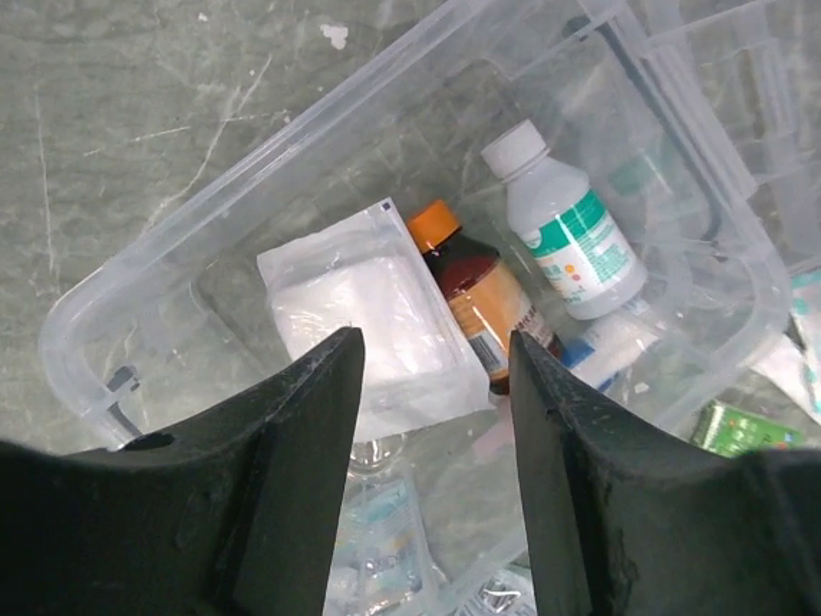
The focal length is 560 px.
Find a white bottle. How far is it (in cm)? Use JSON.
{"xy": [556, 214], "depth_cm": 26.4}
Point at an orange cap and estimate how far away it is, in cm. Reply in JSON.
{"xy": [435, 224], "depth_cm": 26.5}
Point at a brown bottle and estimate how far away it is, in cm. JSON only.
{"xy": [485, 299], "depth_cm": 26.4}
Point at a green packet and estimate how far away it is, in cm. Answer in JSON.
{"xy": [728, 430], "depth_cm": 32.6}
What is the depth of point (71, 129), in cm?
26.7
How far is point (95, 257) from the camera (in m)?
0.277
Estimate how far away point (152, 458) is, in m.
0.064
